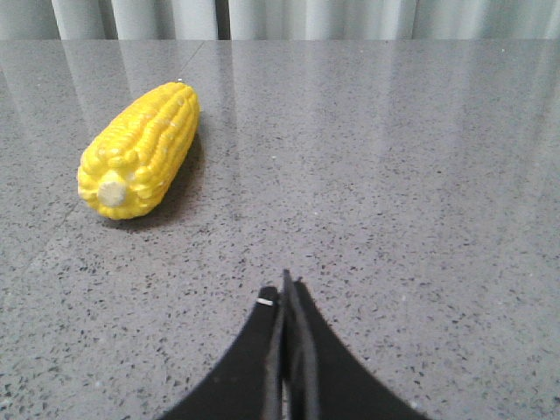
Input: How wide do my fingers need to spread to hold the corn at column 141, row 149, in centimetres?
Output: 5.2 centimetres.
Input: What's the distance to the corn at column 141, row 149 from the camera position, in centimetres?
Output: 23.4 centimetres.
